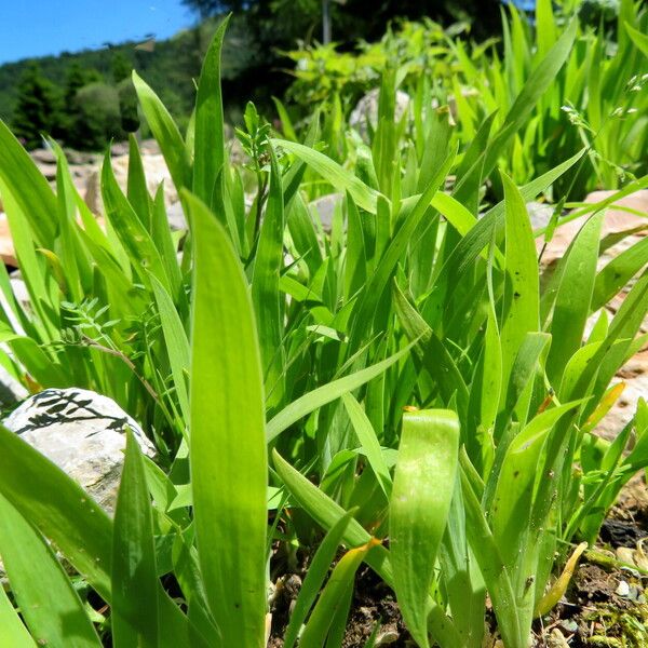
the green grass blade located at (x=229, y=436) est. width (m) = 0.035
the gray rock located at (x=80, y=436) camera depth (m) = 0.727
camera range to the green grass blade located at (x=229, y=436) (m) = 0.513
